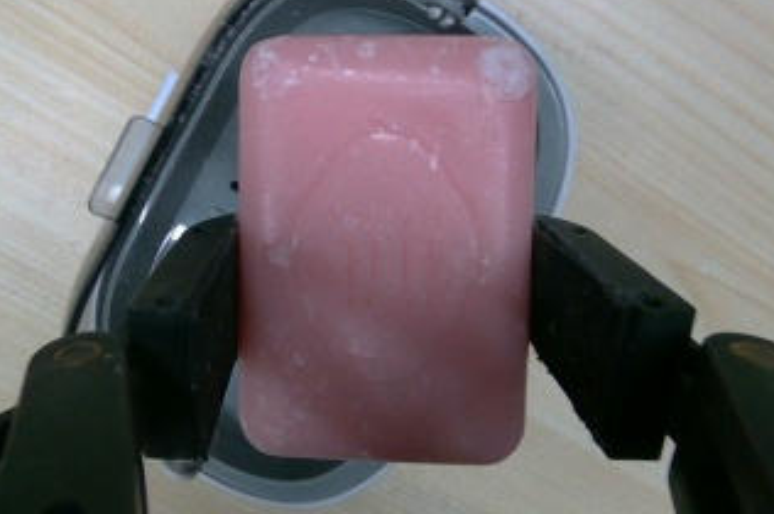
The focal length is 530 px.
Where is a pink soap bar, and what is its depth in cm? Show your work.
Pixel: (390, 118)
Edges: (388, 37), (388, 458)
Apparent span = 458 − 37 = 421 px
Real span ≈ 6.6 cm
Distance = focal length × real span / apparent span = 530 × 6.6 / 421 = 8.3 cm
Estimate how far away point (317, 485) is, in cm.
12.9
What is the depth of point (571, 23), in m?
0.16
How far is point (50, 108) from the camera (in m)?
0.16
